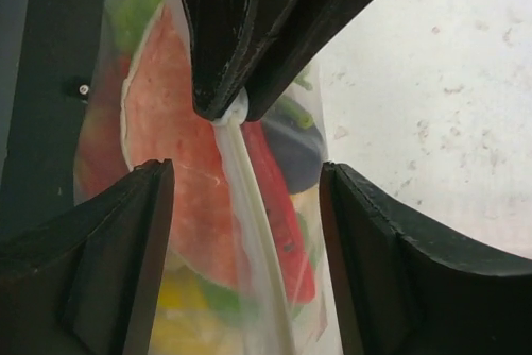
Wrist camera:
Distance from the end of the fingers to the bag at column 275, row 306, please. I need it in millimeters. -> 45mm
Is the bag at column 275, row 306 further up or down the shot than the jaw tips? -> down
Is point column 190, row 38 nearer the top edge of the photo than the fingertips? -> yes
